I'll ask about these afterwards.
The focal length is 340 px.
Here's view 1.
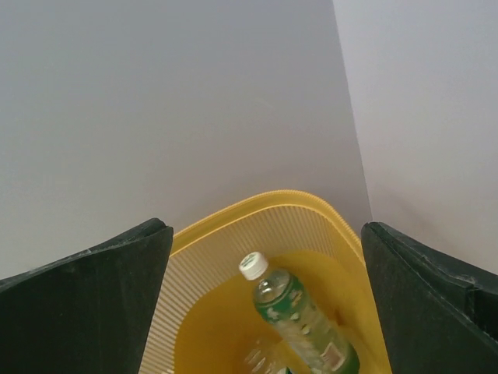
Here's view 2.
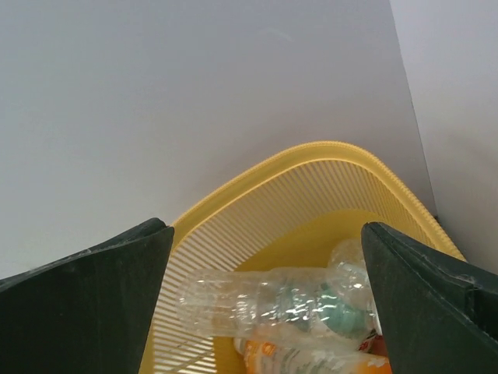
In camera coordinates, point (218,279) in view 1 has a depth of 41.4 cm.
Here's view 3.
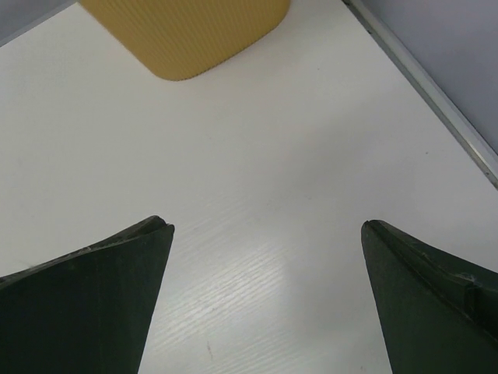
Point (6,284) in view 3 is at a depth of 7.2 cm.
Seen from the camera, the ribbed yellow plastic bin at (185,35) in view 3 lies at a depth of 32.9 cm.
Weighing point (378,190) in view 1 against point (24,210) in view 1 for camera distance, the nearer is point (24,210) in view 1.
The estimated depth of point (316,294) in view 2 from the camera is 27.9 cm.
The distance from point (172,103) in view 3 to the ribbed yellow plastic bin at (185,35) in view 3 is 8.6 cm.
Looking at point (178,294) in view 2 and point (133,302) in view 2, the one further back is point (178,294) in view 2.
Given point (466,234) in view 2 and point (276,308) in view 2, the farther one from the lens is point (466,234) in view 2.
